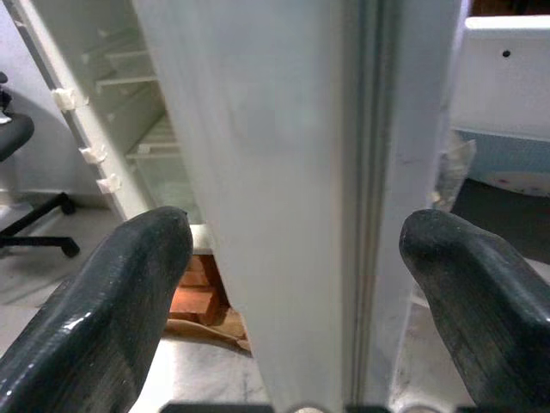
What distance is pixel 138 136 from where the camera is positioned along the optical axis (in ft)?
2.88

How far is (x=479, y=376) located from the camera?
0.07m

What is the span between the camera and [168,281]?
88 mm

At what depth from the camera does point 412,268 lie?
0.312 feet

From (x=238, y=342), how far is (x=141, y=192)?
0.45 metres

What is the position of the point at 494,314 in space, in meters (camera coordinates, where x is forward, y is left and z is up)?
(0.064, -0.041, -0.020)

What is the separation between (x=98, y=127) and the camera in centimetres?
74.8

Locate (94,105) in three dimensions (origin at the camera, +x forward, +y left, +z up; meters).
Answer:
(0.736, 0.379, 0.208)

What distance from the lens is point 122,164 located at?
82.3cm

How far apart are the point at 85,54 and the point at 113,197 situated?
0.30m

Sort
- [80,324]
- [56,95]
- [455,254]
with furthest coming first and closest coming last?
[56,95]
[455,254]
[80,324]

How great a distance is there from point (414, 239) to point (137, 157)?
0.83 m

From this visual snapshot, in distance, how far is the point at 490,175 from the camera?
62.1 centimetres

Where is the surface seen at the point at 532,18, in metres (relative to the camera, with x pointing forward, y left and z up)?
(0.358, -0.264, 0.190)

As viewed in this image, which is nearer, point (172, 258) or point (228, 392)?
point (172, 258)

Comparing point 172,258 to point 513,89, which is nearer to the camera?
point 172,258

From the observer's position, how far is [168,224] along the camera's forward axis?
87mm

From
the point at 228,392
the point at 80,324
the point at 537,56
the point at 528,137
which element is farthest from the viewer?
the point at 228,392

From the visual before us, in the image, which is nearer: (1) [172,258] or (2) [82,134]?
(1) [172,258]

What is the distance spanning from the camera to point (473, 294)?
7.0cm

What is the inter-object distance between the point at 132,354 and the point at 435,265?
0.228 ft

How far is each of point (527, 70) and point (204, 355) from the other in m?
0.87

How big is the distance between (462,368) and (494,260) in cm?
2.6
